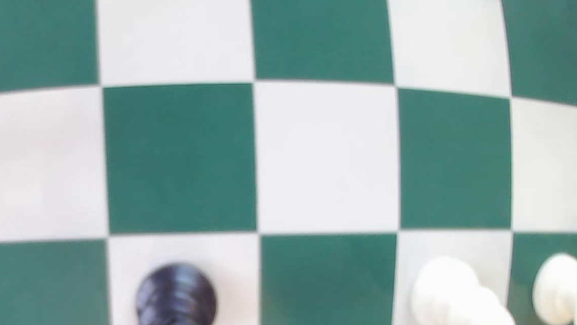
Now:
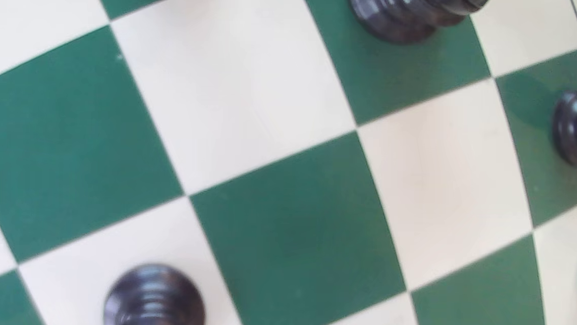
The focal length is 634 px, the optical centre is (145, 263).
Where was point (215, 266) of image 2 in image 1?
[503, 22]
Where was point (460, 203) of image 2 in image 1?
out of view
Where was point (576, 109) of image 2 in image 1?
out of view
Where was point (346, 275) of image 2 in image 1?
[568, 76]
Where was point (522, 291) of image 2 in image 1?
out of view
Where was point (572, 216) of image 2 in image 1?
out of view
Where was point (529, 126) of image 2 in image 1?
out of view
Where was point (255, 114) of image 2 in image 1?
out of view
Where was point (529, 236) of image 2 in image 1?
out of view
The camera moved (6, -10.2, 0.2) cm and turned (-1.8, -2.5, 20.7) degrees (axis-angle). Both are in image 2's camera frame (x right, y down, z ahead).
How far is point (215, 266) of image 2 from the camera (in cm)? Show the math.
Match in image 1: (503, 22)
Lens distortion: too large to triangulate
Depth by eye ≈ 12.4 cm
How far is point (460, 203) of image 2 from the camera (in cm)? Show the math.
Match in image 1: out of view, so can't triangulate
Depth by eye ≈ 11.9 cm
